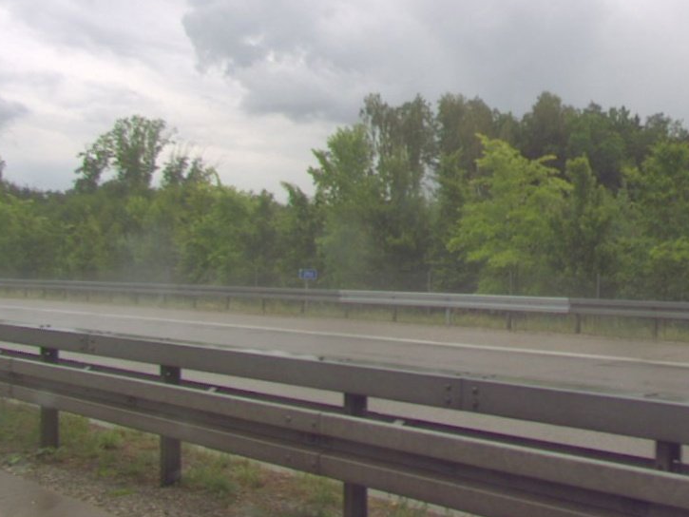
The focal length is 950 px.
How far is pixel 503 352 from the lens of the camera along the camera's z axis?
672 inches

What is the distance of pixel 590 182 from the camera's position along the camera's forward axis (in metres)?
23.6

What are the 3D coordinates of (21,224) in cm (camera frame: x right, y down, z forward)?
(-1615, -170, 5324)

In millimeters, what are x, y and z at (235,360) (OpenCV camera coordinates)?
(-1687, 1603, 16023)

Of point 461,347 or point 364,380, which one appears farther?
point 461,347

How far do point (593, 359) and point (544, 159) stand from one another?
464 inches

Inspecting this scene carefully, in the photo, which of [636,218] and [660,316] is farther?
[636,218]

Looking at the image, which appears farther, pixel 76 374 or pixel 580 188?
pixel 580 188

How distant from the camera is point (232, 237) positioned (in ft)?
123

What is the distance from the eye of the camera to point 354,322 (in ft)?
83.5

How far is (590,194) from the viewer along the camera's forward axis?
2356 cm

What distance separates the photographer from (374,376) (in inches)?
542

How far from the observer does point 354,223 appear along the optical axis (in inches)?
1204

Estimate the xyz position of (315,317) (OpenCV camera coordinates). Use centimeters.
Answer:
(-75, 169, 2870)

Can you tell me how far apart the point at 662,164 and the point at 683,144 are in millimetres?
689

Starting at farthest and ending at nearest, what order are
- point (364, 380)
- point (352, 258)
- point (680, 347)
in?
point (352, 258) → point (680, 347) → point (364, 380)

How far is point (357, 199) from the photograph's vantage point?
31537mm

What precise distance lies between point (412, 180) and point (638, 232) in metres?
8.75

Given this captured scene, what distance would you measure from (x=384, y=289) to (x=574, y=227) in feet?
23.5

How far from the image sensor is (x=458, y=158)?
28.1 m

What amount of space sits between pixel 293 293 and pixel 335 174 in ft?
16.7

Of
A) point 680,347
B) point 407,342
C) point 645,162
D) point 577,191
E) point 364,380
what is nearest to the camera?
point 364,380

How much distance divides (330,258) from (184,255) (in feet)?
28.2
